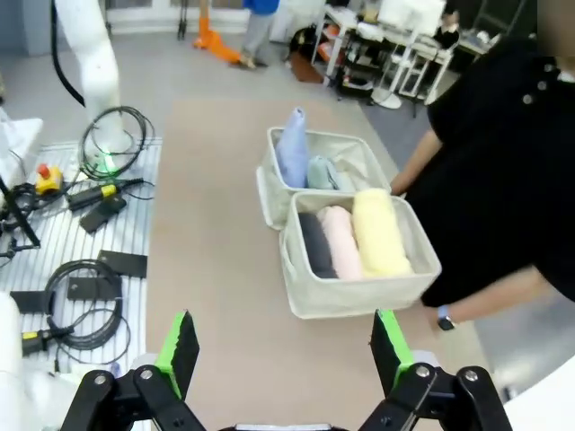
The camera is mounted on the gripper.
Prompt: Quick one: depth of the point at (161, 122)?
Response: Around 2.28 m

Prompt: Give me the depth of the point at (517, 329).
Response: Around 1.76 m

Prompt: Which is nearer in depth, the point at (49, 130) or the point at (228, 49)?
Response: The point at (49, 130)

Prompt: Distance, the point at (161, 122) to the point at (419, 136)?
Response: Around 2.38 m

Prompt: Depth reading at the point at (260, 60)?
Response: Around 3.22 m

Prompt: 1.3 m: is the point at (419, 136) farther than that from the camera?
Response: Yes

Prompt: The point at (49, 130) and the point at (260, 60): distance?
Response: Around 2.24 m

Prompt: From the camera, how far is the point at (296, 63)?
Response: Around 3.31 m

